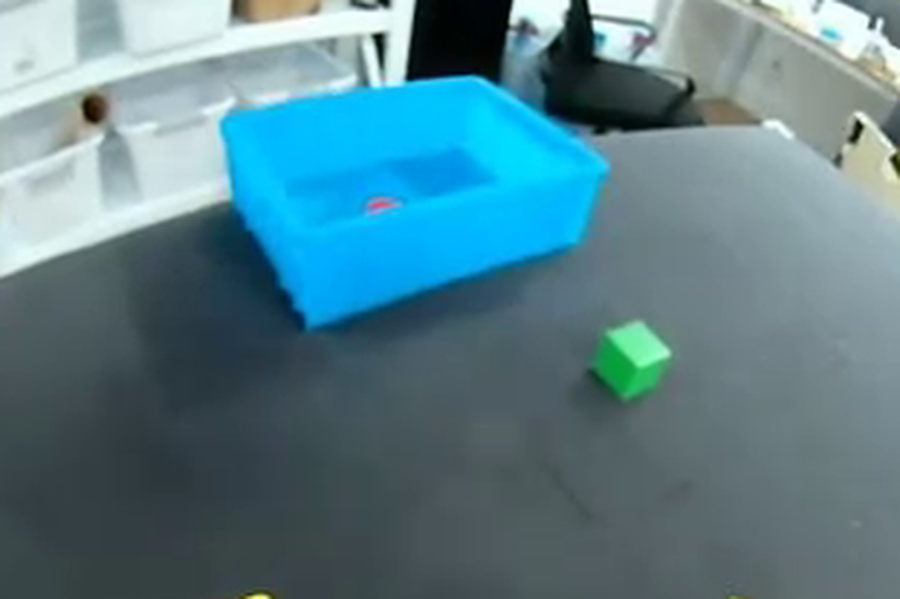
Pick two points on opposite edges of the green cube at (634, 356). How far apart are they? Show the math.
True size ≈ 4.5 cm
Edges: (604, 387), (657, 333)
Size in pixels = √((657 - 604)² + (387 - 333)²) = 76 px
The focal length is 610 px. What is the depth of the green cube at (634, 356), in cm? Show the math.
Depth = focal length · true size / size in pixels = 610 · 4.5 / 76 = 36.1 cm
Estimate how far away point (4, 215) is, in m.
1.075
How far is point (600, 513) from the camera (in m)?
0.304
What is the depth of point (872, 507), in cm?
33.8
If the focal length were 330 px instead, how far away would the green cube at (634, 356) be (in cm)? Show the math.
Depth = focal length · true size / size in pixels = 330 · 4.5 / 76 = 19.5 cm
